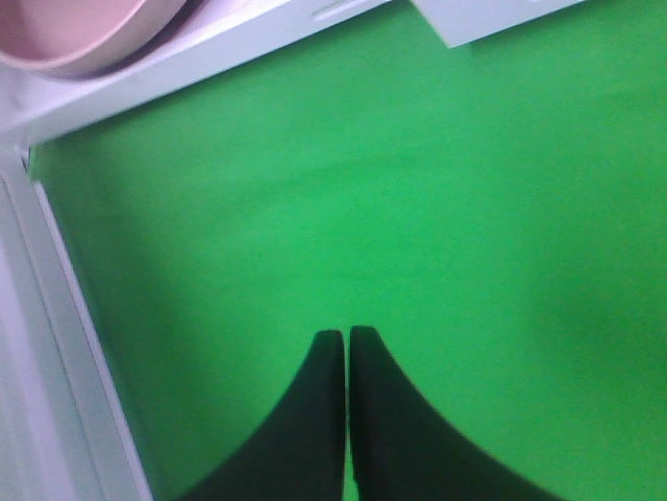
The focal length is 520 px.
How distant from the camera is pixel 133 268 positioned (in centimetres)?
32.7

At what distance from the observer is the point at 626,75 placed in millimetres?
199

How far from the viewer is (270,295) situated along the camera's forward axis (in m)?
0.271

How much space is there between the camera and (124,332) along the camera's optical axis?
323 millimetres

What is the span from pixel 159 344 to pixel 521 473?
20.5 centimetres

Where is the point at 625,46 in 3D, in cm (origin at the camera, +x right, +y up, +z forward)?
(11.1, 7.1, 20.0)

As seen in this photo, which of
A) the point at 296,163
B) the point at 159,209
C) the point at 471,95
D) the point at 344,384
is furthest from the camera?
the point at 159,209

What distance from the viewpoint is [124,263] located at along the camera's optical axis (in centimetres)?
33.2

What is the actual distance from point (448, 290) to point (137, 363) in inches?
7.77

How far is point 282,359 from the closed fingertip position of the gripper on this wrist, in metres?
0.147

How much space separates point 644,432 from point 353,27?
8.48 inches

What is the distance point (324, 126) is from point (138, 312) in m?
0.163

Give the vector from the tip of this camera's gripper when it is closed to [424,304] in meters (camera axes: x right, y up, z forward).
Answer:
(0.039, 0.000, 0.108)

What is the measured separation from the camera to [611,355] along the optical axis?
0.192m

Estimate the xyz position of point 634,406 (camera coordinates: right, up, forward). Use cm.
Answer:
(10.6, -6.2, 18.6)

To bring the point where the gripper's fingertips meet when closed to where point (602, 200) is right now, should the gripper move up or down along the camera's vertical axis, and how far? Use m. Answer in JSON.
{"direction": "up", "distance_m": 0.043}

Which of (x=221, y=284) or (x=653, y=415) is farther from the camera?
(x=221, y=284)

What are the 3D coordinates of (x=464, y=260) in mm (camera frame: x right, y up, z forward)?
(55, -12, 222)

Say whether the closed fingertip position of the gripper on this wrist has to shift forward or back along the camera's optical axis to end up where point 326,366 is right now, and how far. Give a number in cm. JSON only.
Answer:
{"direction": "back", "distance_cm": 2.2}

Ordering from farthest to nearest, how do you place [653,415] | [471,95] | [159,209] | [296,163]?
[159,209] > [296,163] > [471,95] > [653,415]

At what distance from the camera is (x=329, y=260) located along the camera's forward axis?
256 millimetres

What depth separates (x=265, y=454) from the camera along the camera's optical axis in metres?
0.071

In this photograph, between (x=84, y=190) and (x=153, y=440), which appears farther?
(x=84, y=190)

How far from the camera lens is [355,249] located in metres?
0.250

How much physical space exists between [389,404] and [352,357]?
19 millimetres

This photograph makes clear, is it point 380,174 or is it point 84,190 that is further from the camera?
point 84,190

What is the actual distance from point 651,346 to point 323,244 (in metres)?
0.143
